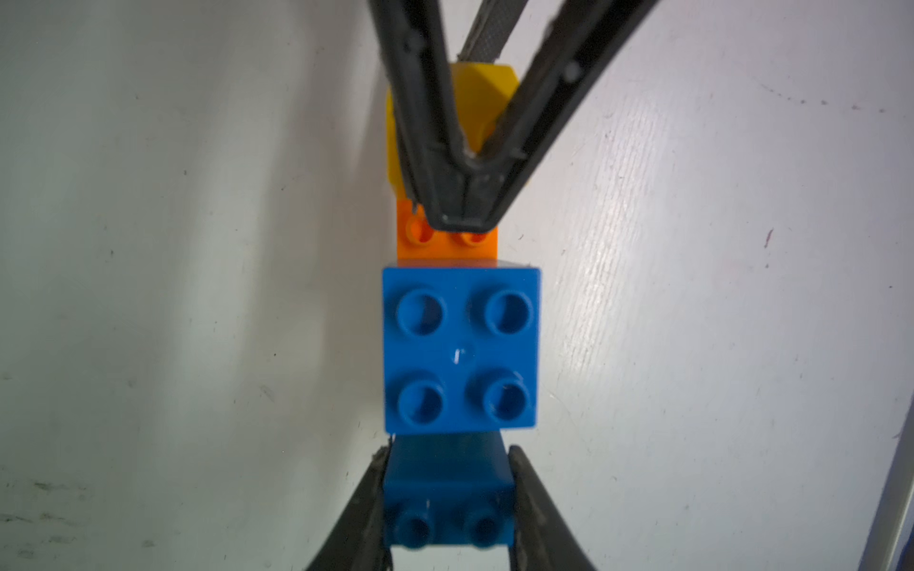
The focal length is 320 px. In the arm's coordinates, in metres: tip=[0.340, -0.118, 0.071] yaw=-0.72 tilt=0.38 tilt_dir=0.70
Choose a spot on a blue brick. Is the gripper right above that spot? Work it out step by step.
Blue brick: pixel (447, 498)
Going straight down, the gripper lands at: (451, 462)
Gap right in the picture ≈ -0.002 m
Gap up in the picture ≈ 0.007 m, ignoring height (the point only appears below the landing spot because of the viewpoint)
Picture right, in the arm's axes = (cos(yaw), sin(yaw)) = (cos(-0.72), sin(-0.72)) = (0.752, -0.659)
Picture up, in the arm's axes = (-sin(yaw), cos(yaw)) = (0.659, 0.752)
Move = gap right × picture right + gap up × picture up = -0.002 × (0.752, -0.659) + 0.007 × (0.659, 0.752) = (0.003, 0.007) m
Goal = tip + move = (0.340, -0.118) + (0.003, 0.007) = (0.343, -0.111) m
Length of the move = √(0.003² + 0.007²) = 0.008 m
Lined up (within 0.02 m)? 0.008 < 0.02, so yes
